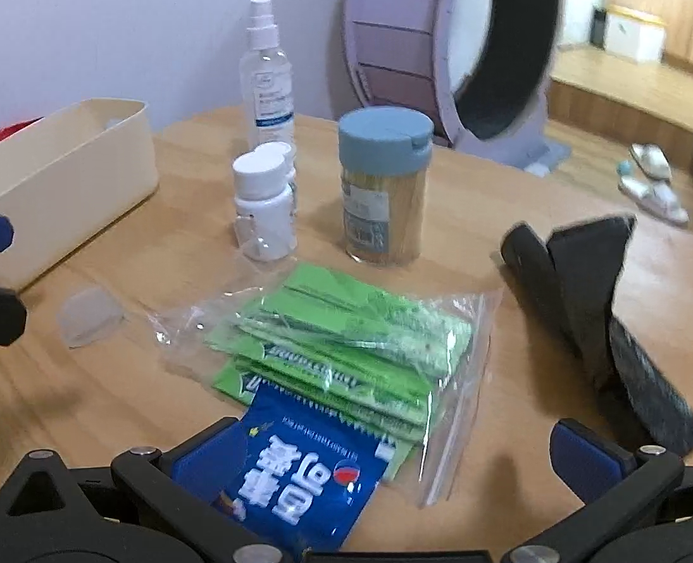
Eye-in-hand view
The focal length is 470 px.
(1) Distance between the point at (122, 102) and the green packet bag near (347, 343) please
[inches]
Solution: Somewhere around 11.7 in.
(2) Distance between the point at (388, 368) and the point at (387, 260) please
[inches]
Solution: Somewhere around 3.5 in.
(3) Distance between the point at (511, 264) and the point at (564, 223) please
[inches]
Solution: Somewhere around 3.2 in.
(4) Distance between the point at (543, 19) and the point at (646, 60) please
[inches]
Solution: Somewhere around 67.3 in.
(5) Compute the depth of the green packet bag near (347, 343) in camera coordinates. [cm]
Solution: 20.4 cm or so.
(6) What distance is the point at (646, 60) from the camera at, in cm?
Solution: Estimated at 238.1 cm.
